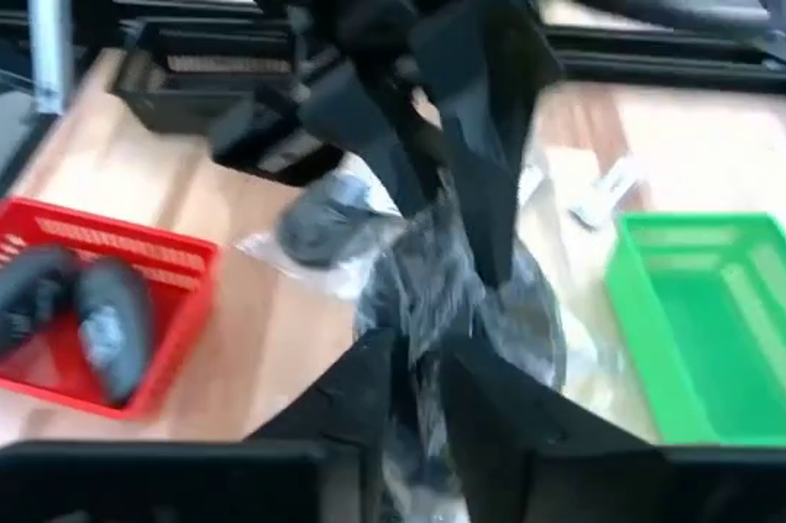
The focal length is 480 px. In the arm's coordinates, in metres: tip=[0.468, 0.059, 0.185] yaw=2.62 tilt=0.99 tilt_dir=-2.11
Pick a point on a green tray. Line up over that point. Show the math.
Green tray: at (722, 304)
Spot straight below the gripper: (376, 500)
Gap right in the picture ≈ 0.254 m
Gap up in the picture ≈ 0.131 m
Picture right, in the arm's axes = (cos(yaw), sin(yaw)) = (cos(2.62), sin(2.62)) = (-0.867, 0.498)
Picture up, in the arm's axes = (-sin(yaw), cos(yaw)) = (-0.498, -0.867)
Move = gap right × picture right + gap up × picture up = 0.254 × (-0.867, 0.498) + 0.131 × (-0.498, -0.867) = (-0.285, 0.013) m
Goal = tip + move = (0.468, 0.059) + (-0.285, 0.013) = (0.183, 0.072) m
Distance to move = √((-0.285)² + 0.013²) = 0.285 m
Lined up before the move (within 0.02 m)? 0.285 ≥ 0.02, so no
